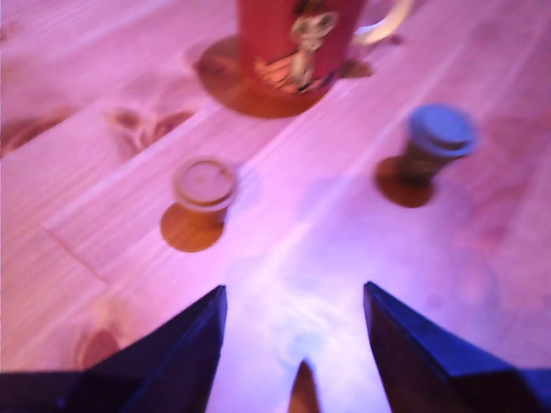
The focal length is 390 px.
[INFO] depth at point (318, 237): 0.202 m
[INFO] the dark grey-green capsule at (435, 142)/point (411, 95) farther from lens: point (411, 95)
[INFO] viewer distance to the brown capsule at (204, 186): 0.176 m
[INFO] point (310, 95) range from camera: 0.256 m
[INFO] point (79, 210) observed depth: 0.193 m
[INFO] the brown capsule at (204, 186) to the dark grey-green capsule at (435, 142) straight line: 0.116 m
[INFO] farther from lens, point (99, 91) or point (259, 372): point (99, 91)
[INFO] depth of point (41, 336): 0.160 m
